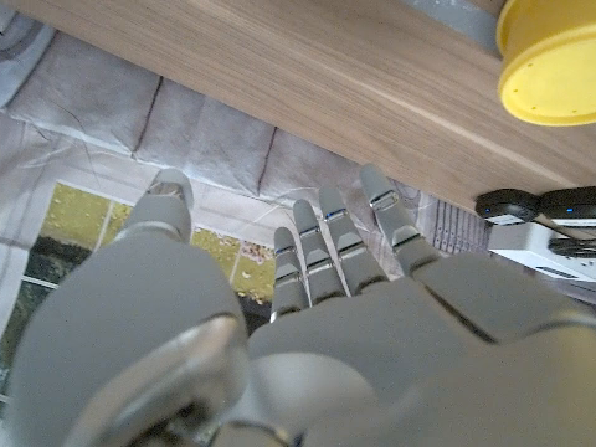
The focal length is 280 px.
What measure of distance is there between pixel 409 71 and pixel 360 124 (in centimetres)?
10.7

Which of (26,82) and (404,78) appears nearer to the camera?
(404,78)

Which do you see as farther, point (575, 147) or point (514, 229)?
point (514, 229)

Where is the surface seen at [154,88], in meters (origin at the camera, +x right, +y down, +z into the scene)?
(-0.217, -0.186, 0.417)

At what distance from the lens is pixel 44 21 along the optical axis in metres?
0.384

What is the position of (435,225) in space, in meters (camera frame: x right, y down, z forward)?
(0.238, 0.003, 0.485)

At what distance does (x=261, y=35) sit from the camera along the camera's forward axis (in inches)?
10.50

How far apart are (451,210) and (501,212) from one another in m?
0.116

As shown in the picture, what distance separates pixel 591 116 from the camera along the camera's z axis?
0.168 meters

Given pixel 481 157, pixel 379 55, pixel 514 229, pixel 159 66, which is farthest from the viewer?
pixel 514 229

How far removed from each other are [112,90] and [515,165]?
21.31 inches

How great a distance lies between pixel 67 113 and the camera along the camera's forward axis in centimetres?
39.5

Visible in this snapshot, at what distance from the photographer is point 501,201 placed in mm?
378

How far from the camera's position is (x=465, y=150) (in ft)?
1.072

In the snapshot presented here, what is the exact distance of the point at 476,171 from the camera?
14.26 inches

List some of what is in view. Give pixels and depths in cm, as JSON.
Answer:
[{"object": "yellow cup", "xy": [589, 56], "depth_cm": 13.6}]

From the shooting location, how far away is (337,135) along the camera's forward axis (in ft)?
1.308

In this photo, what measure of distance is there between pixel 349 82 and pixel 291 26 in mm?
76
